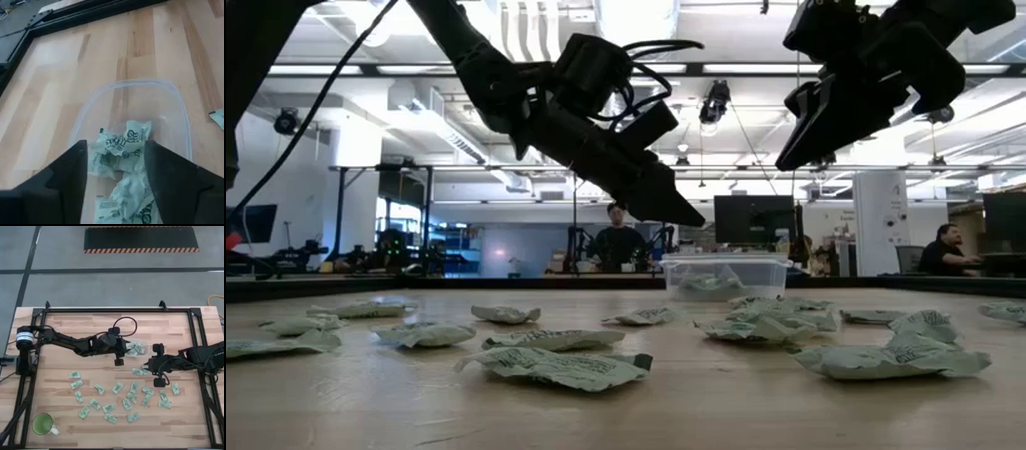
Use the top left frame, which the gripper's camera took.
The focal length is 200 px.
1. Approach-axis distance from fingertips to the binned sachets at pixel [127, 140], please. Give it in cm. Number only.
8.1
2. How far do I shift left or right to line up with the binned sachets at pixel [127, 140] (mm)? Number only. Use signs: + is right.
+18
